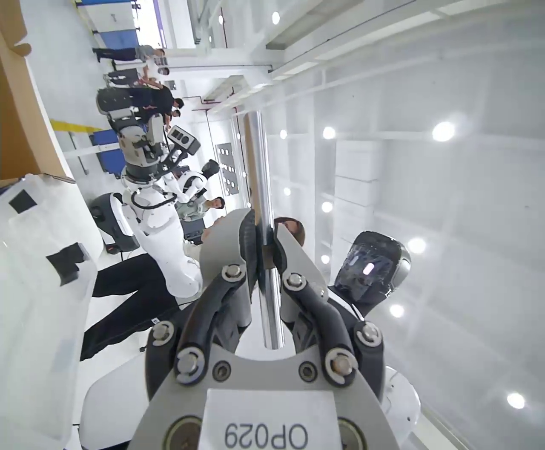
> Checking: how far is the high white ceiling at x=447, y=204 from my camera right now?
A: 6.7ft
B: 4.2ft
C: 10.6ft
C
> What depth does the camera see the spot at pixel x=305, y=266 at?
0.3ft
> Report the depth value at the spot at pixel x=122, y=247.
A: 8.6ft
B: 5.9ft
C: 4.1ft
A
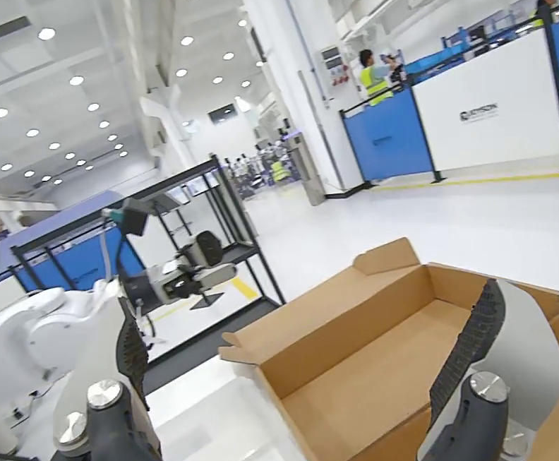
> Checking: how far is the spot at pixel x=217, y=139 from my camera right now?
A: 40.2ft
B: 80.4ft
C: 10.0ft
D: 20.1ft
D
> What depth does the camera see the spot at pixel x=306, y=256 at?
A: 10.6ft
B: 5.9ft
A
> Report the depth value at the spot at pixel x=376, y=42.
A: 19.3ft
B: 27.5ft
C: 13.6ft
A
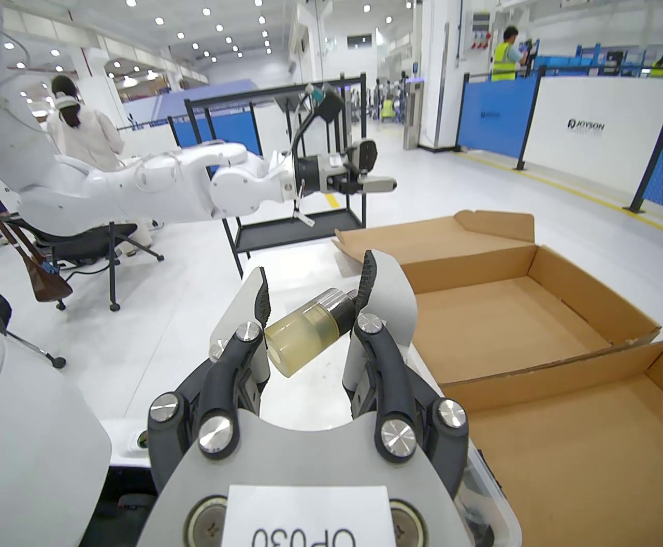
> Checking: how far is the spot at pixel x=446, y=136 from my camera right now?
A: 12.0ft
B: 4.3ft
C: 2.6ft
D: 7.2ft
A
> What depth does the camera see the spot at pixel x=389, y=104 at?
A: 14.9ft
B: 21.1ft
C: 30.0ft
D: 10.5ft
A
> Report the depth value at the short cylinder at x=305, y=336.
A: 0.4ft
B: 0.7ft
A
